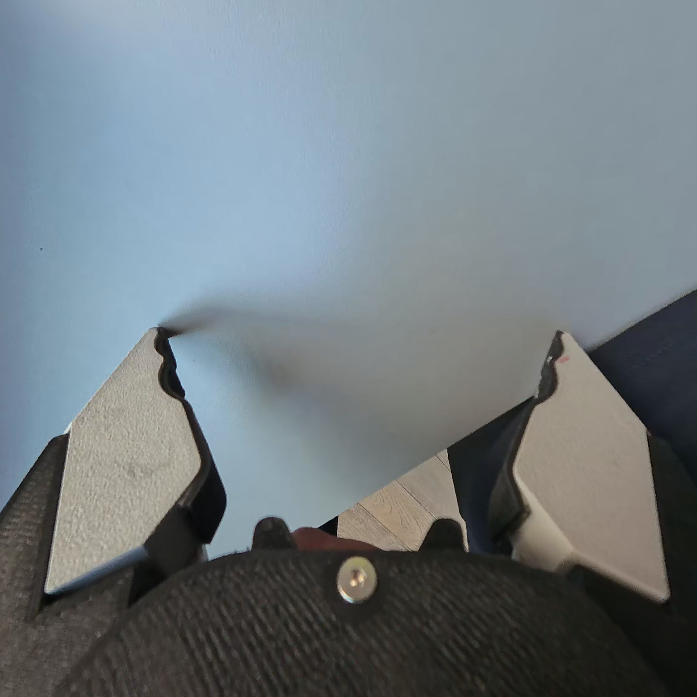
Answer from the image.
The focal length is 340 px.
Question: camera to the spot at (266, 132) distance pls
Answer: around 11.2 cm

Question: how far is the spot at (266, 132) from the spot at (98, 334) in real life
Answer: around 10.6 cm

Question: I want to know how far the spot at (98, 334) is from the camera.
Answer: around 14.3 cm

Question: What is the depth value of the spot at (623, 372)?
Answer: around 13.0 cm

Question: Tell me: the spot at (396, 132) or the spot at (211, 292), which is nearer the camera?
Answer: the spot at (396, 132)

